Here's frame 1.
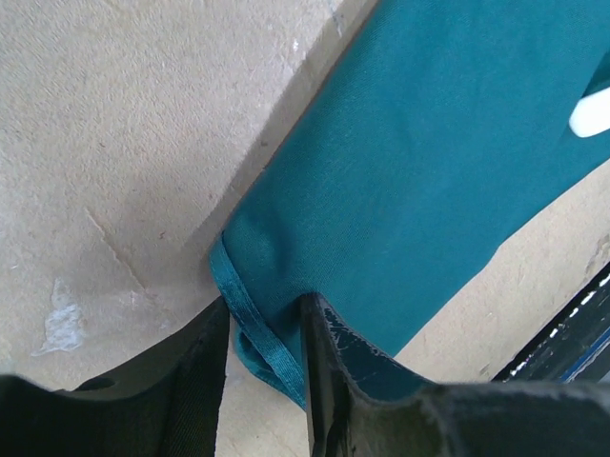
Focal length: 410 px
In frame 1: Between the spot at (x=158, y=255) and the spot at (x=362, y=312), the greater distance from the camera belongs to the spot at (x=362, y=312).
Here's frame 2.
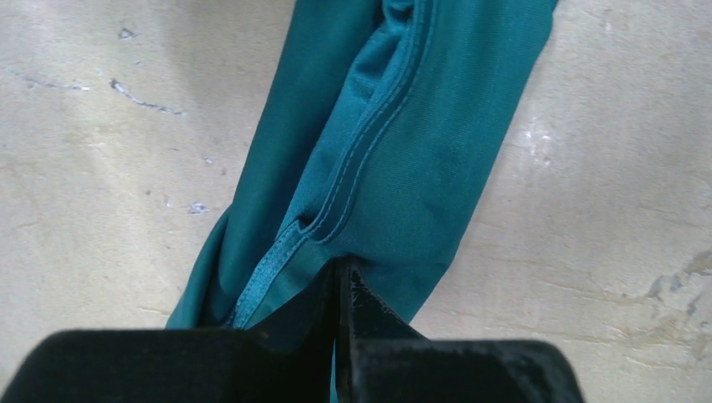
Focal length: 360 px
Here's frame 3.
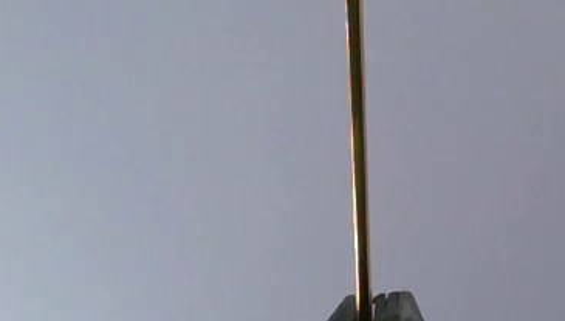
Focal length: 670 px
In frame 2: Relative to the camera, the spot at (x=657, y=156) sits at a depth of 13.2 centimetres.
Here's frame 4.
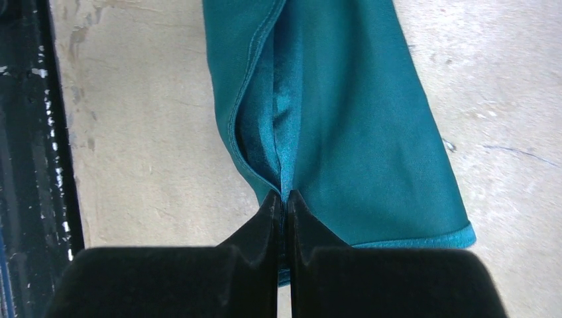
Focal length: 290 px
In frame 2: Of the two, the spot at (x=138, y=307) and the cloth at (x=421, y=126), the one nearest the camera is the cloth at (x=421, y=126).
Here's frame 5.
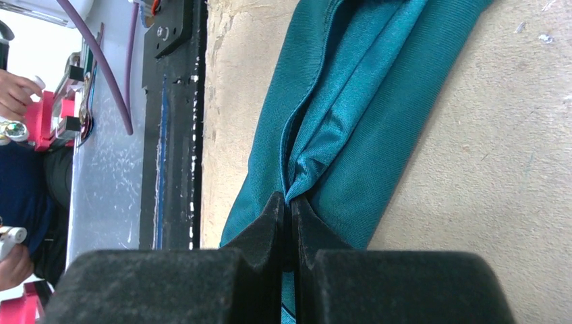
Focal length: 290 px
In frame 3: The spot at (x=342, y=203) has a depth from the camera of 50.5 centimetres.
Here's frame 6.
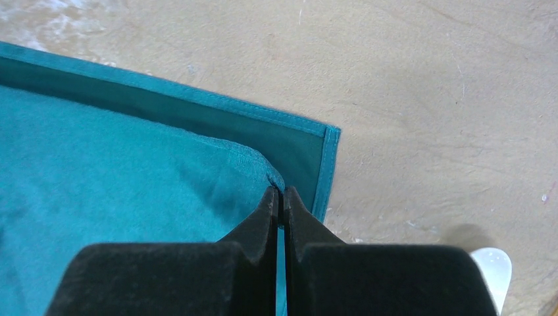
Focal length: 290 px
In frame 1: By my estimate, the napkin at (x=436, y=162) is 16.0 centimetres from the camera.
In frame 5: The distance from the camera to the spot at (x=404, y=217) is 11.5 centimetres.
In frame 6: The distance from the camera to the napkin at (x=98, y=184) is 16.8 centimetres.
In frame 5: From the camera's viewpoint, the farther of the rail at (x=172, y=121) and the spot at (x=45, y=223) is the spot at (x=45, y=223).
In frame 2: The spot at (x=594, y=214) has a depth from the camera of 14.1 centimetres.
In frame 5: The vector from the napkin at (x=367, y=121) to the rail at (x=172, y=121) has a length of 21.2 centimetres.
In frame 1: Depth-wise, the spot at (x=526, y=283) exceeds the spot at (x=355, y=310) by 8.6 centimetres.
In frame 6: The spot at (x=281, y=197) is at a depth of 12.7 centimetres.
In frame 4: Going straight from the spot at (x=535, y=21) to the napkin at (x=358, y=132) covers 9.7 centimetres.
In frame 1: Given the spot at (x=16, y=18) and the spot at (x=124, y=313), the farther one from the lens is the spot at (x=124, y=313).
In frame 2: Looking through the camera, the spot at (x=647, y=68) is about 12.3 centimetres away.
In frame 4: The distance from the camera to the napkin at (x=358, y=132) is 15.2 centimetres.
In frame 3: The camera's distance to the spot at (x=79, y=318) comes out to 57.3 centimetres.
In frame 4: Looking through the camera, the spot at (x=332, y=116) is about 15.5 centimetres away.
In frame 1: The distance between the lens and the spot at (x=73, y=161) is 11.9 centimetres.
